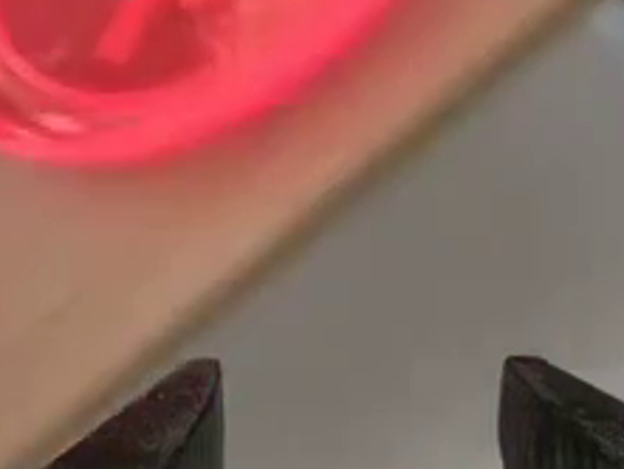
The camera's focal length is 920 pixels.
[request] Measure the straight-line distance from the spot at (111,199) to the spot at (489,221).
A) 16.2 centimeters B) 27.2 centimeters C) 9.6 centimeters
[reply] A
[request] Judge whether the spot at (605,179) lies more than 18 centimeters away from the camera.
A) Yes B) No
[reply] A
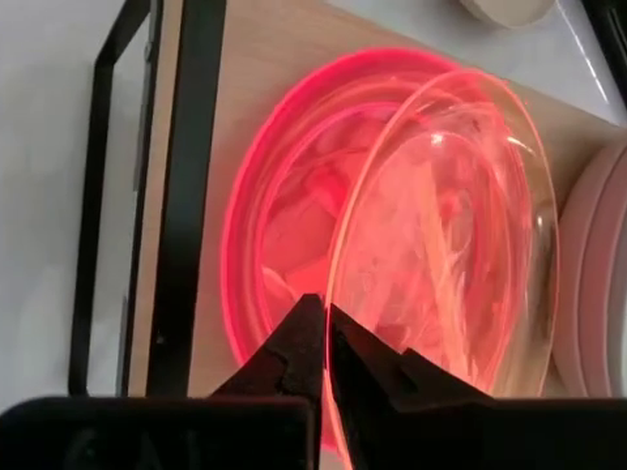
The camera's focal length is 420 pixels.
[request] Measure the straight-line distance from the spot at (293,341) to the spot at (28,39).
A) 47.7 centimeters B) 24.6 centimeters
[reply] B
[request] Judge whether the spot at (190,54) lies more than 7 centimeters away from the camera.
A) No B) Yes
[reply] B
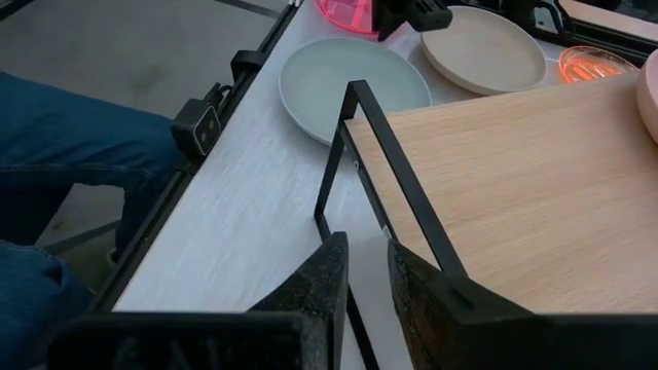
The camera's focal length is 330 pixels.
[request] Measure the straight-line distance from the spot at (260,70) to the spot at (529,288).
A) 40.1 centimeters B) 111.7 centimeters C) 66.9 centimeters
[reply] A
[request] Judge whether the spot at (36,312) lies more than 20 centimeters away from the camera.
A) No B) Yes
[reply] B
